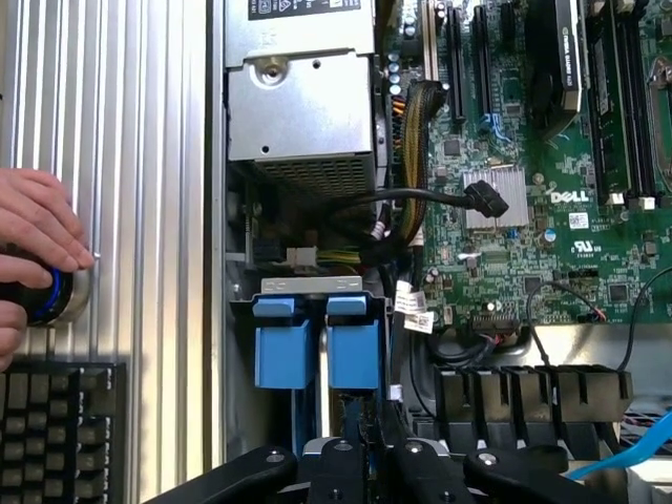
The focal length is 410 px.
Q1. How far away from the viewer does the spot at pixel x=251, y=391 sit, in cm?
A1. 20

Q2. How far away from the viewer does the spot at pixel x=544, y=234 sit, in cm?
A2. 30

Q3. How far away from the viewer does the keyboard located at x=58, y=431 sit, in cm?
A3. 31

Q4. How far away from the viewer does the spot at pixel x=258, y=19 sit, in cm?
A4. 18

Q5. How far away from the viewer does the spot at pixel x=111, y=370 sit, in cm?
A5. 33

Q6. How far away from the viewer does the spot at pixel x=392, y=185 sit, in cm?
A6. 32

